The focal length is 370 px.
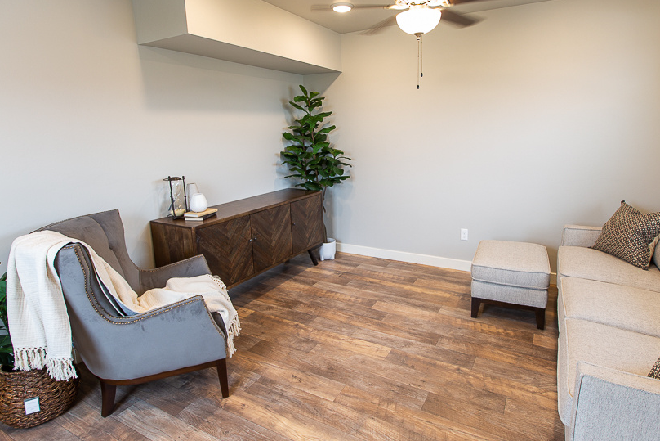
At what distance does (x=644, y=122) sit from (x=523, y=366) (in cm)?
213

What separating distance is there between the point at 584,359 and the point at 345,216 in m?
3.07

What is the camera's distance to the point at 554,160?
3.08 meters

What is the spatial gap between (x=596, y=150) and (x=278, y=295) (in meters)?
2.94

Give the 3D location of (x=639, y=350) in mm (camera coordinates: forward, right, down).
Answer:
(1497, 1298, 544)

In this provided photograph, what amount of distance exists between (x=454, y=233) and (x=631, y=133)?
167 cm

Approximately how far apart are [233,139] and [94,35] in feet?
4.26

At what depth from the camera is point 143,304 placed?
2134 millimetres

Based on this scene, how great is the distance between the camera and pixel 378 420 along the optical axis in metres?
1.89

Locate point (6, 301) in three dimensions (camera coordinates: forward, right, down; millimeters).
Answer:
(1816, -1441, 359)

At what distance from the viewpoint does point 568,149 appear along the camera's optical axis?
3003 millimetres

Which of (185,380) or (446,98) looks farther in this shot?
(446,98)

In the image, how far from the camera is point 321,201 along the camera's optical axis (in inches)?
160

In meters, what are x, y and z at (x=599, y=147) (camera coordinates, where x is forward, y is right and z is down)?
(2.88, 2.22, -0.60)

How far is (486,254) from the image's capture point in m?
2.82

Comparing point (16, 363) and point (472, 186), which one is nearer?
point (16, 363)

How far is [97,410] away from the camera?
2114 millimetres

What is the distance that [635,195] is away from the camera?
283 centimetres

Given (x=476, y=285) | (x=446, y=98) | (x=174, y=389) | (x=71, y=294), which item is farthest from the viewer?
(x=446, y=98)

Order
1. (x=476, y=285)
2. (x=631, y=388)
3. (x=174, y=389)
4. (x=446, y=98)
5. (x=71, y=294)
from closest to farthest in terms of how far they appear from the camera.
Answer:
1. (x=631, y=388)
2. (x=71, y=294)
3. (x=174, y=389)
4. (x=476, y=285)
5. (x=446, y=98)

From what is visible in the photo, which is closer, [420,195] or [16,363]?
[16,363]

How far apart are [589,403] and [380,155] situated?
3100 millimetres

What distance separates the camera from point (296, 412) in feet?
6.51
